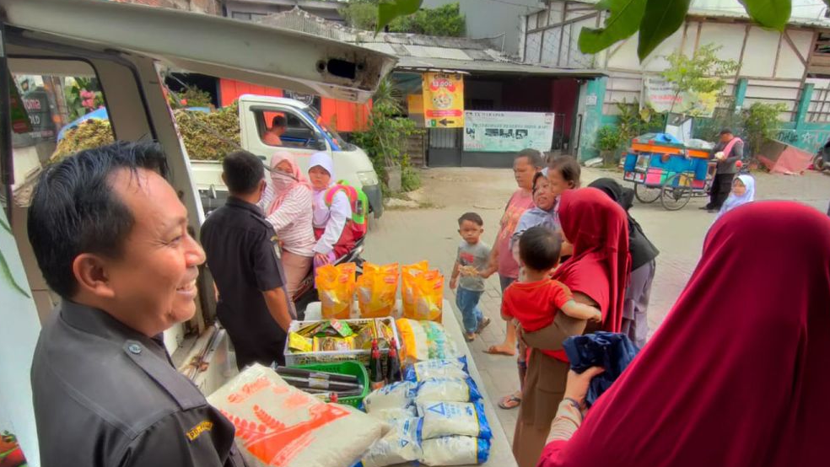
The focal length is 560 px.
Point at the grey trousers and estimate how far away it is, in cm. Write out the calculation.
Pixel: (638, 303)
Endpoints: (633, 342), (645, 263)
Span in the image = √((645 - 633)² + (342 - 263)²) = 80 px
Actual span ≈ 41.7 cm
Distance from the camera = focal length × actual span / span in the image = 560 × 41.7 / 80 = 291.9 cm
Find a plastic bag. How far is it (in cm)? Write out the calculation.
Pixel: (293, 435)
Endpoints: (215, 391), (350, 465)
Span in the image = √((350 - 215)² + (465 - 391)²) = 154 px
Actual span ≈ 39.7 cm
Distance from the camera = focal length × actual span / span in the image = 560 × 39.7 / 154 = 144.4 cm
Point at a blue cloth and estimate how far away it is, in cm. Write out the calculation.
Pixel: (600, 356)
Endpoints: (569, 363), (638, 349)
Span in the image = √((638 - 569)² + (363 - 349)²) = 70 px
Actual span ≈ 22.0 cm
Distance from the camera = focal length × actual span / span in the image = 560 × 22.0 / 70 = 176.0 cm
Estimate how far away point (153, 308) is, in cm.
120.3
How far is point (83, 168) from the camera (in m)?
1.171
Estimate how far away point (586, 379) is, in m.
1.713
